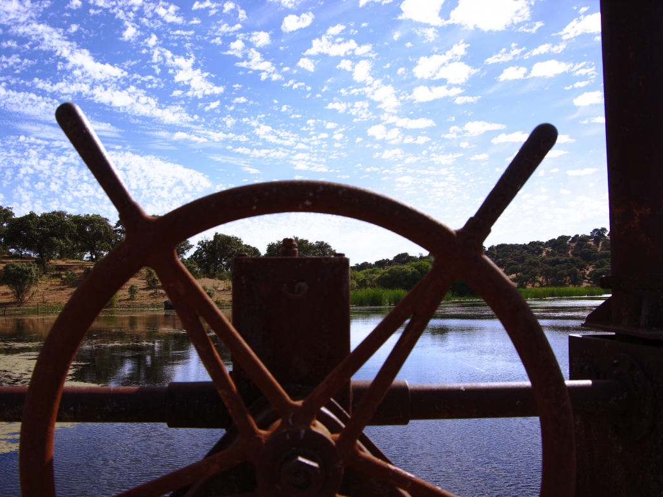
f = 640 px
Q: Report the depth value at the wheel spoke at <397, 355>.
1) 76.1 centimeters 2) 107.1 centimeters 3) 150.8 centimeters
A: 1) 76.1 centimeters
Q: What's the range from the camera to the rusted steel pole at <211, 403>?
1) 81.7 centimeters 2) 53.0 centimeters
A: 1) 81.7 centimeters
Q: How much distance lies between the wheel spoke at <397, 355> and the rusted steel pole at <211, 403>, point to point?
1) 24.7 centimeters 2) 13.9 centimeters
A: 1) 24.7 centimeters
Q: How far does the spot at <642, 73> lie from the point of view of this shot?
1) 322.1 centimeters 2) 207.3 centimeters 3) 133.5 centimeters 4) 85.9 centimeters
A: 4) 85.9 centimeters
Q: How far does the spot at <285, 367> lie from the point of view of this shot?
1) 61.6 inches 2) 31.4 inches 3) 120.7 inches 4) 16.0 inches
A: 2) 31.4 inches
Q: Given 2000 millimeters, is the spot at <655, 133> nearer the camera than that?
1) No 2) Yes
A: 2) Yes
